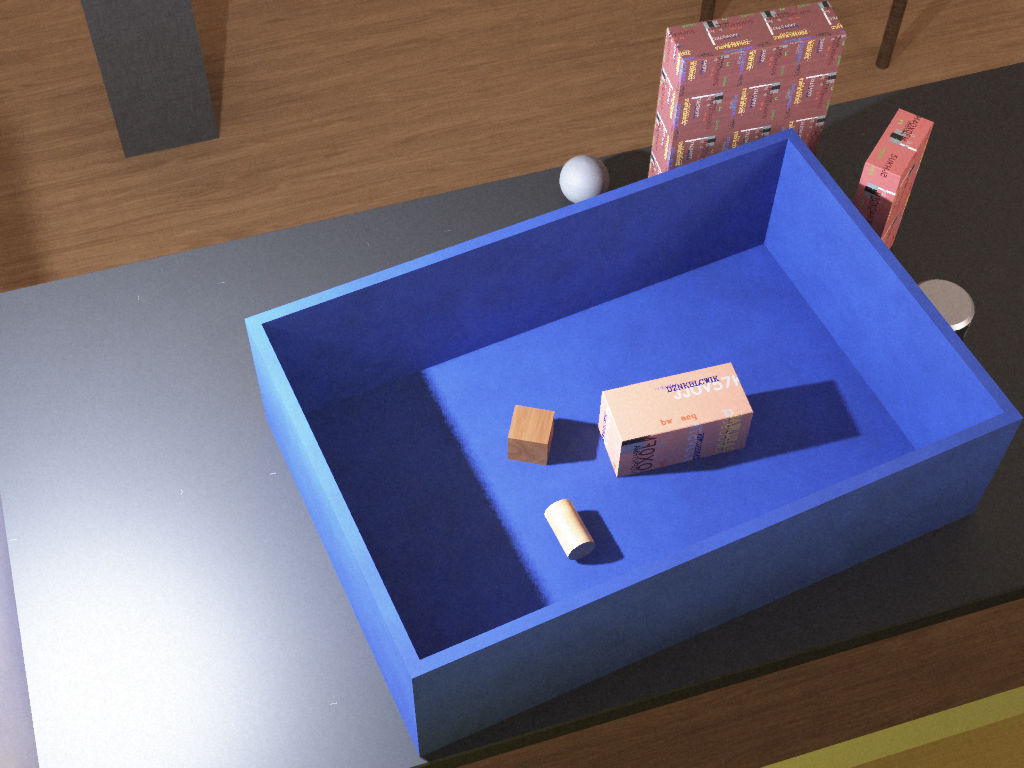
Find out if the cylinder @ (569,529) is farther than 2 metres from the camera no
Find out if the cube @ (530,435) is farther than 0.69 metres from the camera yes
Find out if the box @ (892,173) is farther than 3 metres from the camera no
